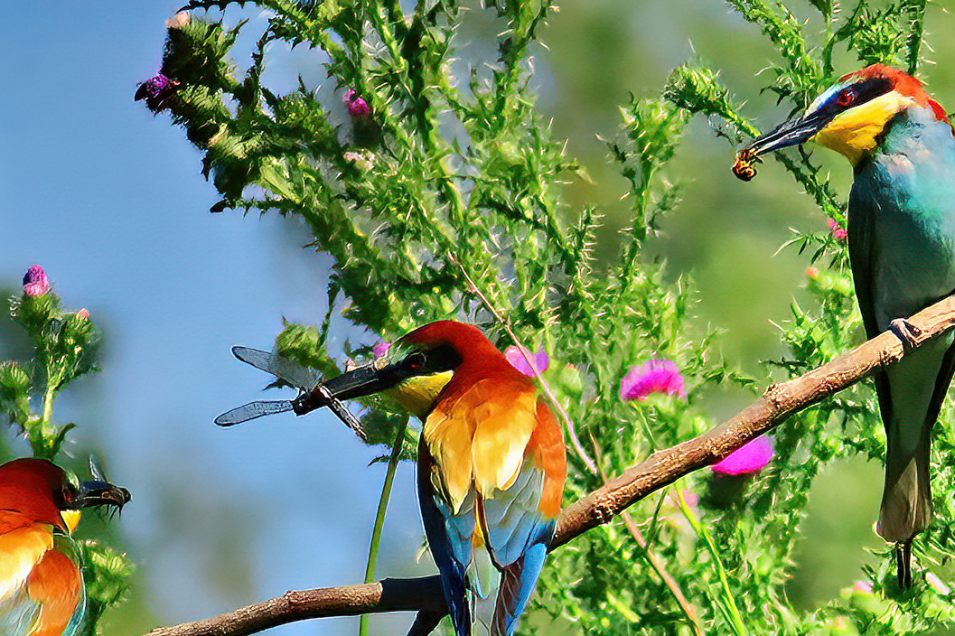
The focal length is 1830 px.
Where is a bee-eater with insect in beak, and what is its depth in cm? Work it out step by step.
Position in the image: (902, 259)
Opposite edges: (878, 64), (910, 583)
Size in the image = sqrt((910 - 878)^2 + (583 - 64)^2) = 520 px
True size: about 21.8 cm
Depth = focal length * true size / size in the image = 1830 * 21.8 / 520 = 76.7 cm
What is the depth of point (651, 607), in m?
0.864
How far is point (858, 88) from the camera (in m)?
0.732
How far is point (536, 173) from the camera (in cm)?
85.7
